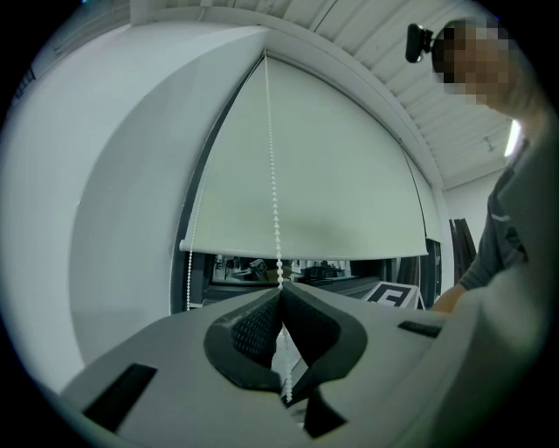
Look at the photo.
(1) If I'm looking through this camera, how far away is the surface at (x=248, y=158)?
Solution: 320 mm
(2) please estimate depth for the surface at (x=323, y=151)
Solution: 433 mm
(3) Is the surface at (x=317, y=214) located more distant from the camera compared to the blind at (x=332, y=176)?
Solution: no
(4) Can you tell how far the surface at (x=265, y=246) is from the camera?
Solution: 290 mm
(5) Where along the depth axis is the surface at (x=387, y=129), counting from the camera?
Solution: 932 mm
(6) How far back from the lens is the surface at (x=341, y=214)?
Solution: 395 mm
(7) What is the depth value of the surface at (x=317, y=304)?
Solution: 67 mm
